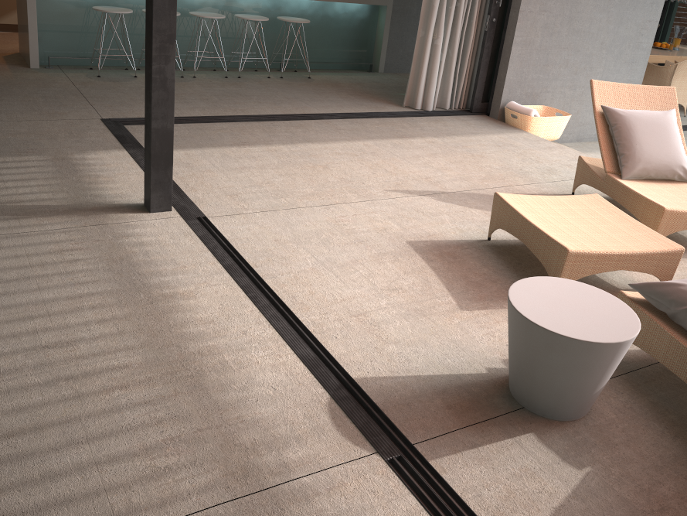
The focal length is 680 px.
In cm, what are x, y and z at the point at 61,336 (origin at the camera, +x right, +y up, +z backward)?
(-107, -30, -262)

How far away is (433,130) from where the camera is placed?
20.5 ft

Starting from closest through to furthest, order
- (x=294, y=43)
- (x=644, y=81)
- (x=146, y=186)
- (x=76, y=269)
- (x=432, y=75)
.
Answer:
(x=76, y=269), (x=146, y=186), (x=432, y=75), (x=294, y=43), (x=644, y=81)

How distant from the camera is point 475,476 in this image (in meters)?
2.24

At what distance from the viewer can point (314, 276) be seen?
11.0 ft

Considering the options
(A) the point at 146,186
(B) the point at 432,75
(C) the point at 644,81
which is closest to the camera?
(A) the point at 146,186

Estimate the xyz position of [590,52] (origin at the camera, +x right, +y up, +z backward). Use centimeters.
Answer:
(268, 222, -722)

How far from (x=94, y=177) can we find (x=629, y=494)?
333 centimetres

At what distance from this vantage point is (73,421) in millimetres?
2221

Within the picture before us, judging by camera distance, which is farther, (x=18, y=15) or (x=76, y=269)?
(x=18, y=15)

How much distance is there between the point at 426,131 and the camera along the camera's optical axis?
20.3 feet

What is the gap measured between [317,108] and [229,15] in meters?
1.93

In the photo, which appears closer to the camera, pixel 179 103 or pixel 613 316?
pixel 613 316

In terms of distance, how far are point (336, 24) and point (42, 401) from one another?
677cm

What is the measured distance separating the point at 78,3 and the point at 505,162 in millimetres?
4438

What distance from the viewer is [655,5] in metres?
7.43

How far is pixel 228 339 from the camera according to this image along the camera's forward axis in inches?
108

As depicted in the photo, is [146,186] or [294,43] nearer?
[146,186]

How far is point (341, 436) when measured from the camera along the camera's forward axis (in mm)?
2299

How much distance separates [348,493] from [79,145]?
3.46m

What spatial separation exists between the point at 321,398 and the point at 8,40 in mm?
7010

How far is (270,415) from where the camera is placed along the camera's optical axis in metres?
2.36

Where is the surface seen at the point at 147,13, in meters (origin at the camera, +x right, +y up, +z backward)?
(-0.99, 1.23, -3.37)
